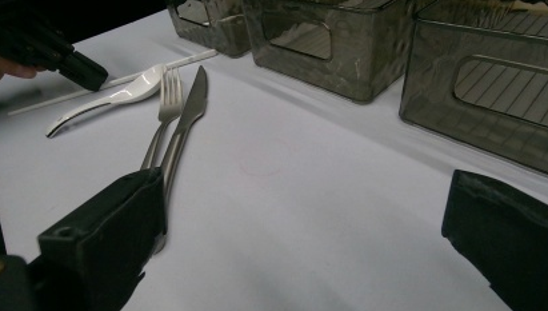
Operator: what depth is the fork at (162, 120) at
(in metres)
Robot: 0.275
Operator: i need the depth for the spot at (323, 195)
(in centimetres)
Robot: 18.6
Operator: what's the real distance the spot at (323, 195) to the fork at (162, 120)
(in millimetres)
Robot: 175
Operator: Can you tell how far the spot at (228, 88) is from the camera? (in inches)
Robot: 11.8
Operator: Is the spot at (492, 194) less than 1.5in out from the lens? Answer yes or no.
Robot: no
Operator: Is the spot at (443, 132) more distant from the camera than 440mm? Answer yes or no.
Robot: no
